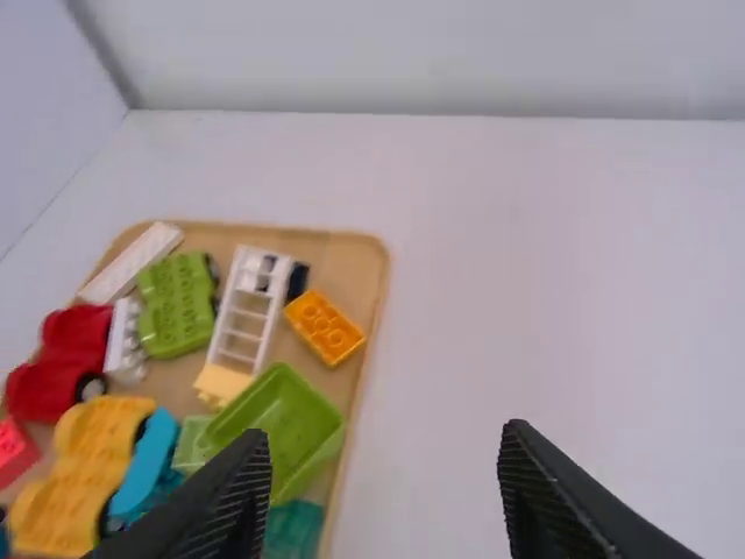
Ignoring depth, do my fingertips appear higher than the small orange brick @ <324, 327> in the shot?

no

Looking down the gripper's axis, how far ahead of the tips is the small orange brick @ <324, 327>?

219 mm

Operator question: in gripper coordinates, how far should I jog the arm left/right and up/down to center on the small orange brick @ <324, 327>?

44 mm to the left, 105 mm down

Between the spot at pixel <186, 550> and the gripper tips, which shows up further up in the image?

the gripper tips

